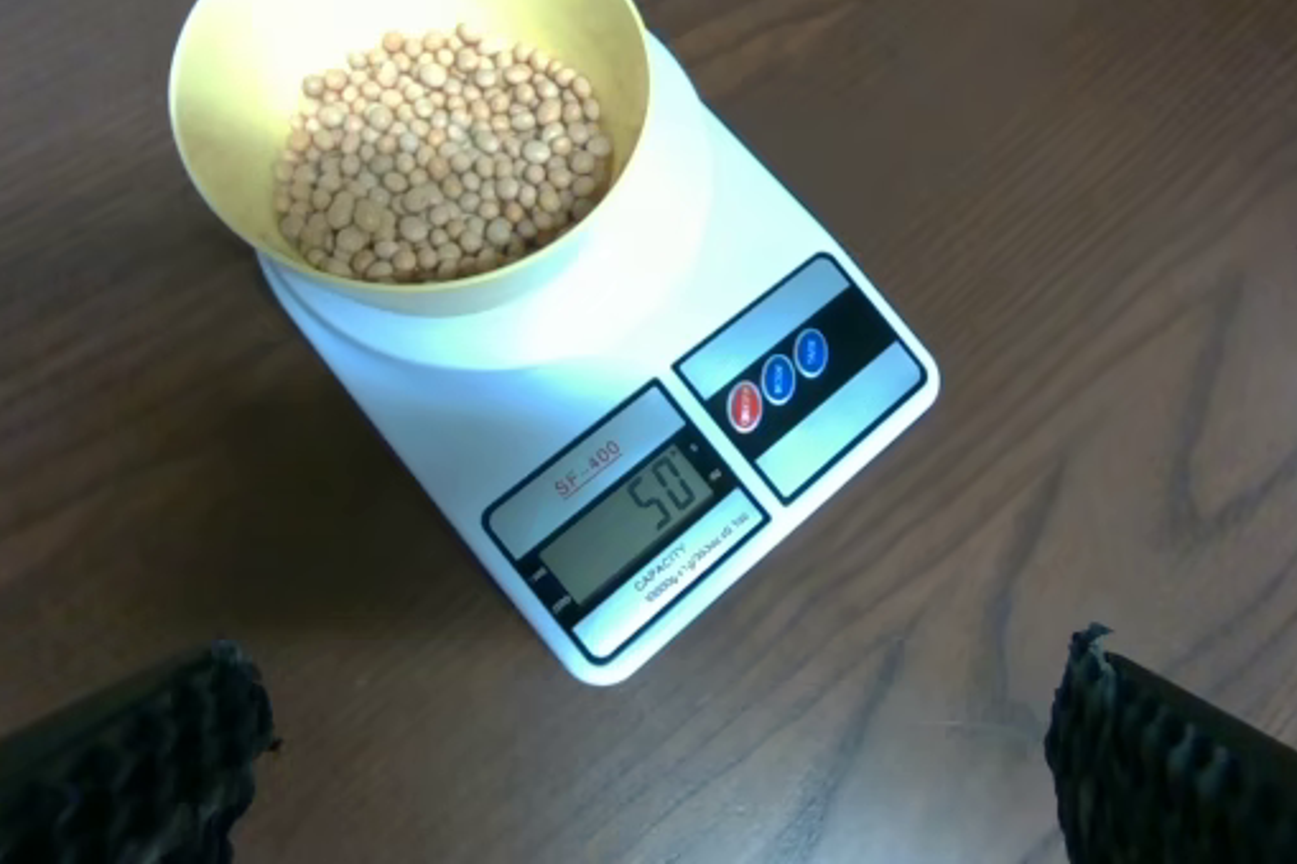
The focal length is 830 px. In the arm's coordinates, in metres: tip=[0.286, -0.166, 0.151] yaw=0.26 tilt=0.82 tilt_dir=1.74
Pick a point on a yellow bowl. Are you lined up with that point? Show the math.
Yellow bowl: at (396, 6)
Where the gripper would land if lowered straight down: (611, 710)
Error right in the picture ≈ -0.075 m
Error up in the picture ≈ 0.201 m
Picture right, in the arm's axes = (cos(yaw), sin(yaw)) = (cos(0.26), sin(0.26)) = (0.966, 0.257)
Picture up, in the arm's axes = (-sin(yaw), cos(yaw)) = (-0.257, 0.966)
Move = error right × picture right + error up × picture up = -0.075 × (0.966, 0.257) + 0.201 × (-0.257, 0.966) = (-0.124, 0.175) m
Target = tip + move = (0.286, -0.166) + (-0.124, 0.175) = (0.162, 0.009) m
Length of the move = √((-0.124)² + 0.175²) = 0.214 m
Lined up (within 0.02 m)? 0.214 ≥ 0.02, so no
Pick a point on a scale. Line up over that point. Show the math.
Scale: at (699, 215)
Where the gripper would land if lowered straight down: (611, 710)
Error right in the picture ≈ 0.022 m
Error up in the picture ≈ 0.148 m
Picture right, in the arm's axes = (cos(yaw), sin(yaw)) = (cos(0.26), sin(0.26)) = (0.966, 0.257)
Picture up, in the arm's axes = (-sin(yaw), cos(yaw)) = (-0.257, 0.966)
Move = error right × picture right + error up × picture up = 0.022 × (0.966, 0.257) + 0.148 × (-0.257, 0.966) = (-0.017, 0.149) m
Target = tip + move = (0.286, -0.166) + (-0.017, 0.149) = (0.269, -0.017) m
Length of the move = √((-0.017)² + 0.149²) = 0.150 m
Already lined up (within 0.02 m)? 0.150 ≥ 0.02, so no
